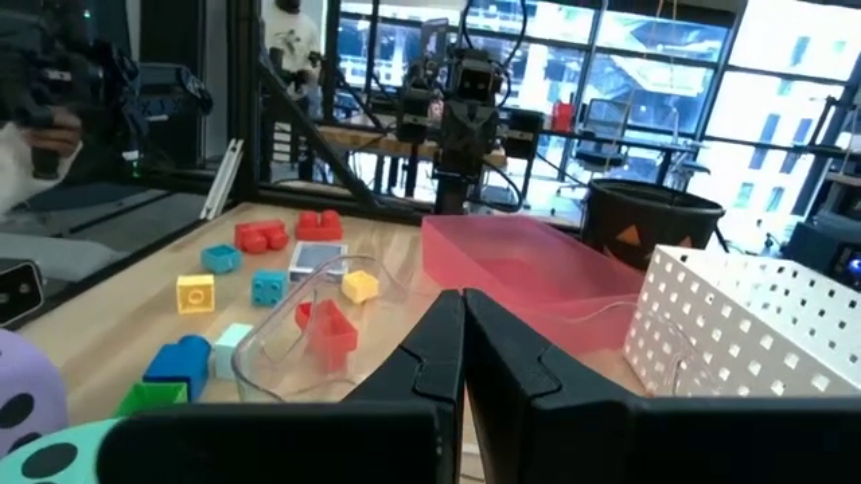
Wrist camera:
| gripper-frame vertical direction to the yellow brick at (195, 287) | Down. |
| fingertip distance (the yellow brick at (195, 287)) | 0.392 m. |
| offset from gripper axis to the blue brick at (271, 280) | 0.171 m to the left; 0.139 m down. |
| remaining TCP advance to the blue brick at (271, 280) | 0.309 m. |
